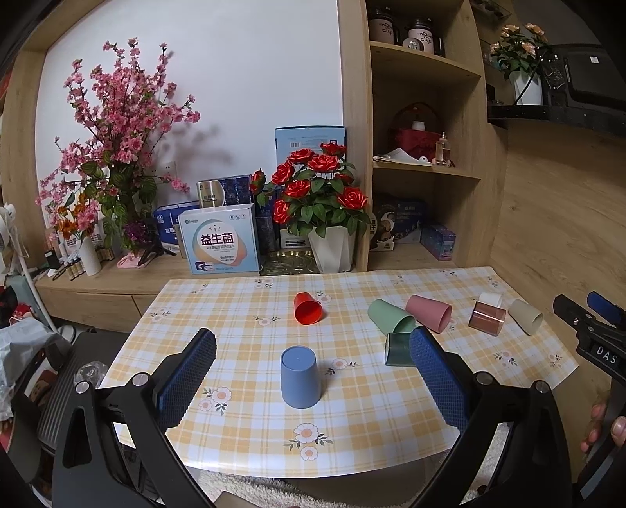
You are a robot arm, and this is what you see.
Give the pixel coordinates of a rose pot.
Answer:
x=333, y=250
Give the pixel coordinates of a blue cup.
Answer:
x=300, y=377
Can you see the checked tablecloth? Write 1 for yes and 0 for no.
Answer:
1
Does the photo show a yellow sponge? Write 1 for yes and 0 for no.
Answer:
0
Give the pixel coordinates of a white box.
Answer:
x=225, y=244
